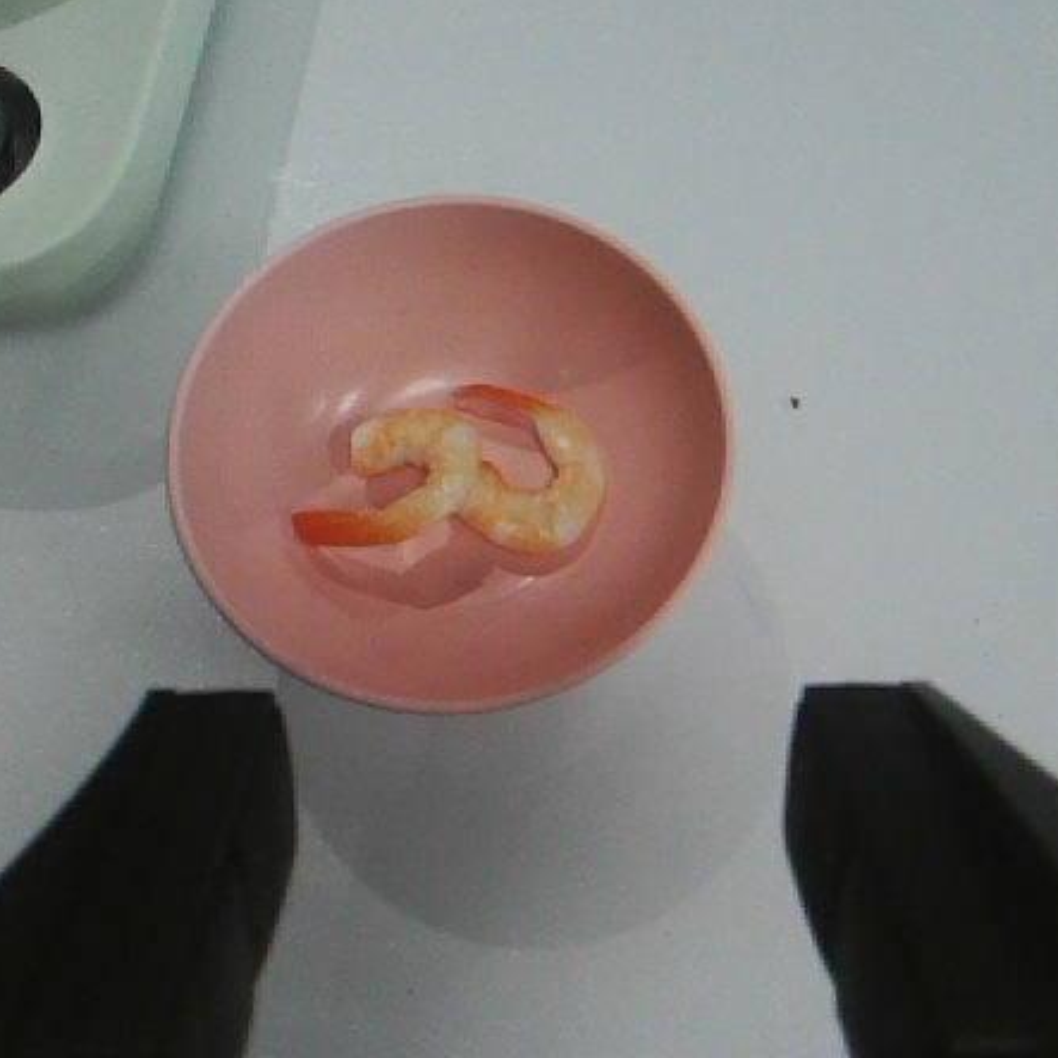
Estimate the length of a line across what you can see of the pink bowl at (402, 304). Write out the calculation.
Physical size: about 13.2 cm
Opposite edges: (170, 454), (729, 454)
Apparent size = 729 - 170 = 559 px
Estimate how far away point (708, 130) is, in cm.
39.0
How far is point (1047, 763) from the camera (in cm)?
30.7
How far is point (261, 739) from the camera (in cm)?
9.7
